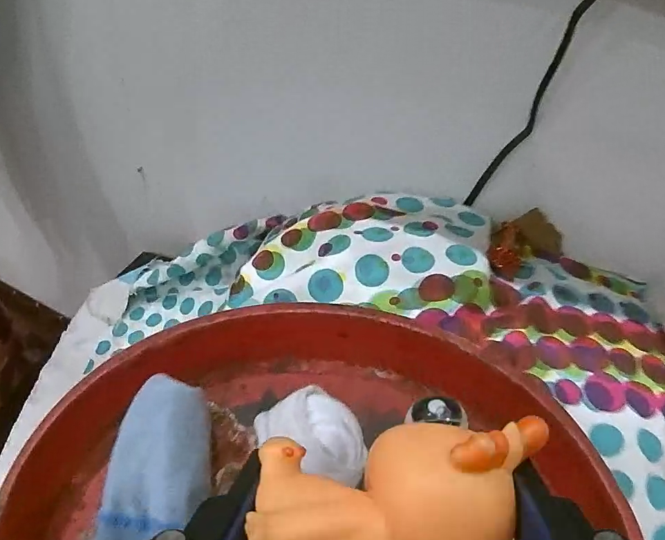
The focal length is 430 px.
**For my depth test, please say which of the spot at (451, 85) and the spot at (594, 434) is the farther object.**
the spot at (451, 85)

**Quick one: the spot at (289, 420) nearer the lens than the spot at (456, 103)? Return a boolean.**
true

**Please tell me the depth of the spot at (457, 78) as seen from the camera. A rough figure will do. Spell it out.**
thirteen inches

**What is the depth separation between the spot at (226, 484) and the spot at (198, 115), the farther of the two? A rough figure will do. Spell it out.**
ten inches

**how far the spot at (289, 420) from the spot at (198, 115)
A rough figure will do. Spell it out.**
sixteen inches

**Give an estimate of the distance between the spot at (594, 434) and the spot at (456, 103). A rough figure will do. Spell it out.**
eleven inches

